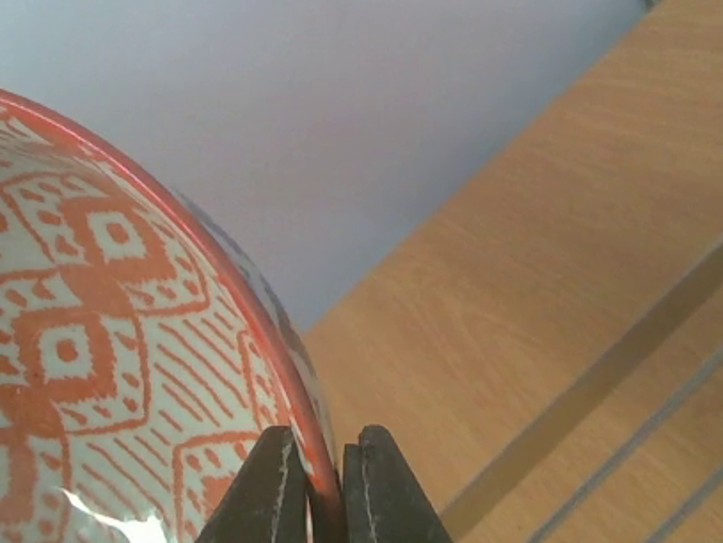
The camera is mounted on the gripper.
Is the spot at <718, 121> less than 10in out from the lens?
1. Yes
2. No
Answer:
2. No
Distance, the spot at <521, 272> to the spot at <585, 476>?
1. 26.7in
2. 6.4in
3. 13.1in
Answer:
2. 6.4in
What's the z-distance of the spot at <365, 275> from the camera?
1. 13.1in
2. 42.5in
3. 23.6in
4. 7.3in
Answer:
3. 23.6in
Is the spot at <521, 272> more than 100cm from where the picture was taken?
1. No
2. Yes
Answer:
1. No
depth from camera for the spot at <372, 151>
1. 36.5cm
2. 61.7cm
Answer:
2. 61.7cm
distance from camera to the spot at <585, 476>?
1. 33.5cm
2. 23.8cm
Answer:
1. 33.5cm
